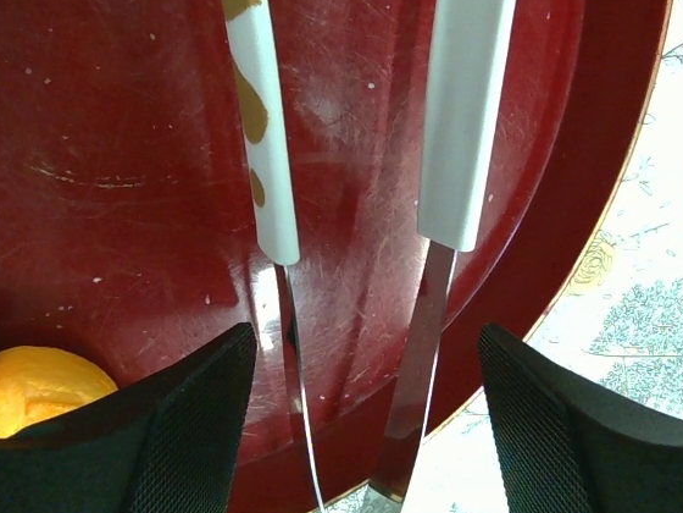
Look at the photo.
Depth of the point at 515,352 from the viewer? Roughly is fine. Say it as you would aloud.
Answer:
eleven centimetres
Of the point at 210,378 and the point at 164,130, which sits deeper in the scene?
Answer:
the point at 164,130
How far back from the lens is the point at 611,445? Roughly is fine. Say it as you would aloud.
Answer:
six centimetres
is the camera less than 7 centimetres away from the point at 549,490
Answer:
no
Depth reading at the point at 564,178? Roughly is fine. Say it as you would aloud.
Answer:
eighteen centimetres
How much distance lies between the point at 210,378 and the point at 164,130, point to point? Roughly is fine. Say it as you would aloud.
Answer:
seven centimetres
Find the depth of the point at 459,271. Roughly is fine. Say it as you would aloud.
Answer:
nineteen centimetres
What distance is there between the point at 515,352 and the point at 564,178? Roughly is fine. Say it as you would aloud.
Answer:
nine centimetres
